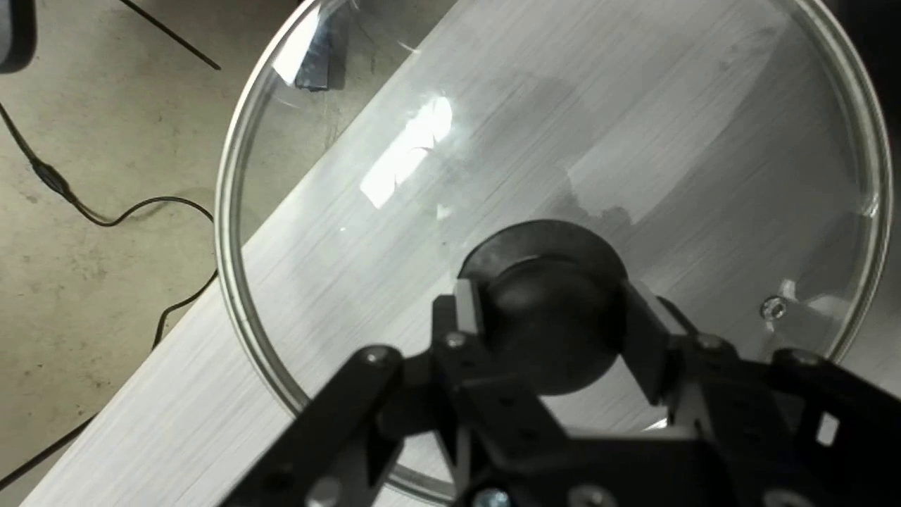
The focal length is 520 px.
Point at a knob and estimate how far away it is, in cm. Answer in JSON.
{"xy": [552, 331], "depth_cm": 15.3}
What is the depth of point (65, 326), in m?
1.31
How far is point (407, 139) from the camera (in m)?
0.25
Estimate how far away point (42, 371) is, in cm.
135.1
